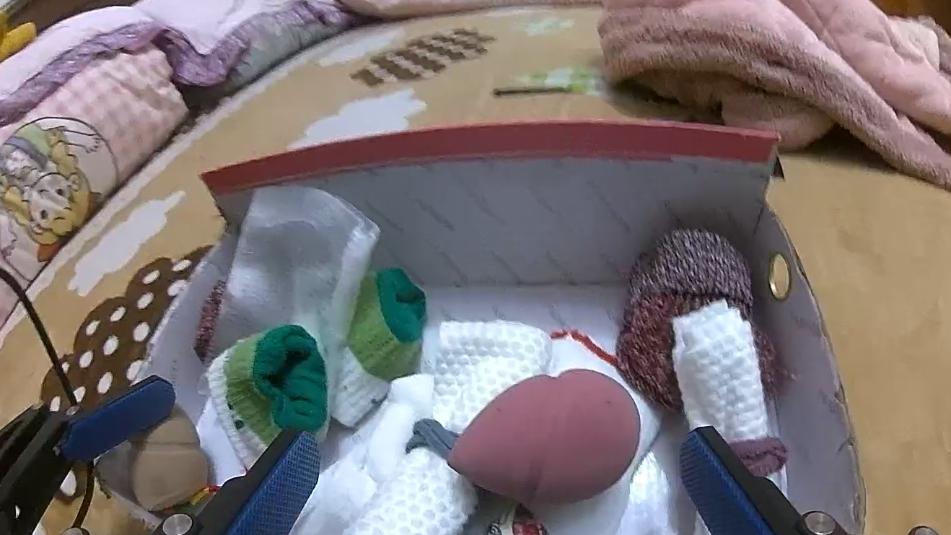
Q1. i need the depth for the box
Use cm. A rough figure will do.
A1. 19

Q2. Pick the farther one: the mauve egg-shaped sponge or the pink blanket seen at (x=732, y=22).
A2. pink blanket

